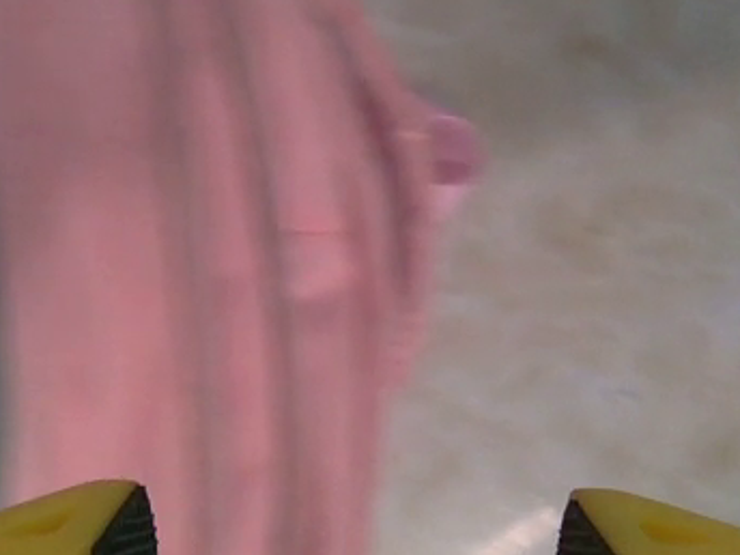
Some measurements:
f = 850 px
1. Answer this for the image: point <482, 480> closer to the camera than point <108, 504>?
No
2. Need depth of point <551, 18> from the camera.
About 36.4 centimetres
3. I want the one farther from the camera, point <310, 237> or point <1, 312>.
Point <310, 237>
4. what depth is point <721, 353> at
About 39.1 centimetres
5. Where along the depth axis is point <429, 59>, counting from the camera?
About 34.0 centimetres
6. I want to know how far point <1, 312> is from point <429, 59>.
About 22.2 centimetres
